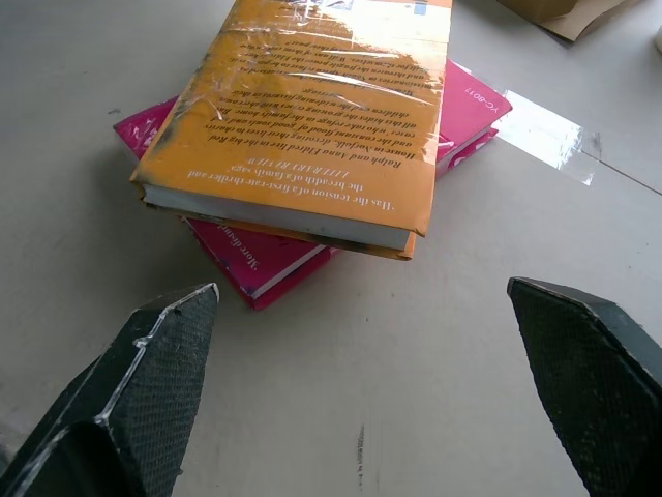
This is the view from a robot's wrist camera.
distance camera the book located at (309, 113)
17.3 cm
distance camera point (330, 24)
20.4 cm
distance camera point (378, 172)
15.7 cm
